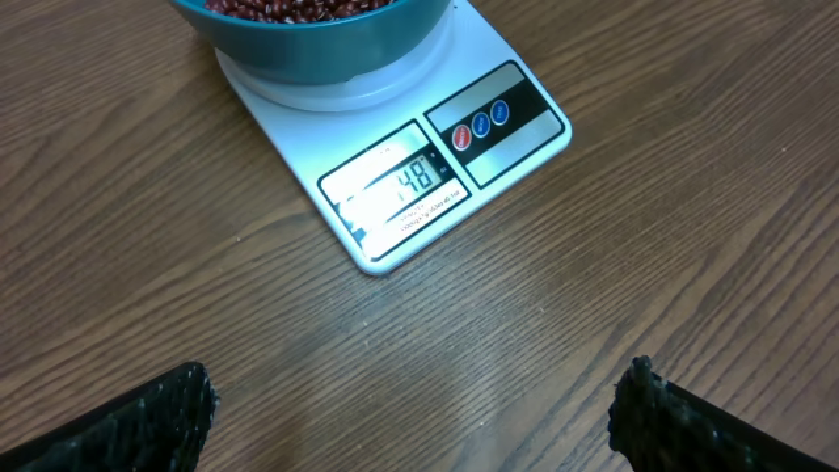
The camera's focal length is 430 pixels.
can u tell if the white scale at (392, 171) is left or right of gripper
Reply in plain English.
Measured against the claw, the white scale at (392, 171) lies left.
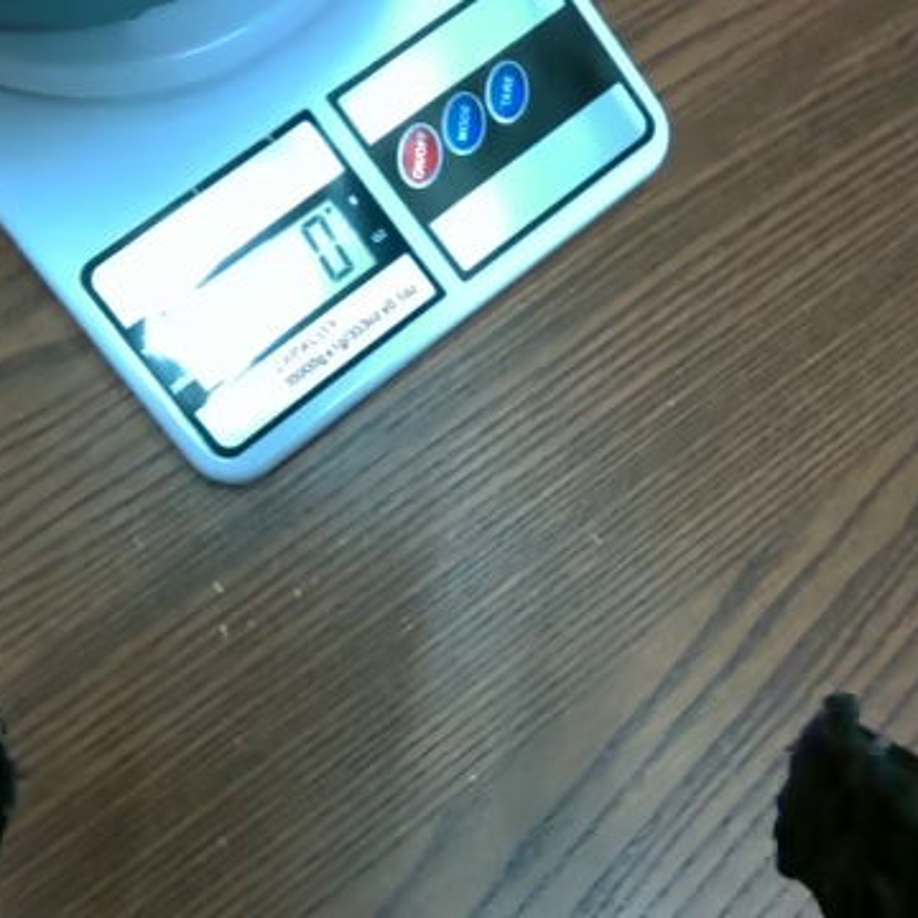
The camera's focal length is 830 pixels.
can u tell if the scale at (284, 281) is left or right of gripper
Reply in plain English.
Measured against the claw, the scale at (284, 281) lies left.
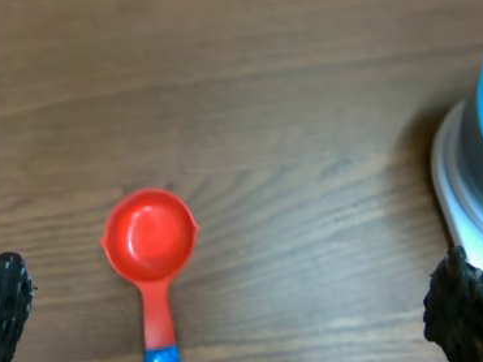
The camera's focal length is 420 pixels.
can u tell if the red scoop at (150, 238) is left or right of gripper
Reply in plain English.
Measured against the claw, the red scoop at (150, 238) lies left.
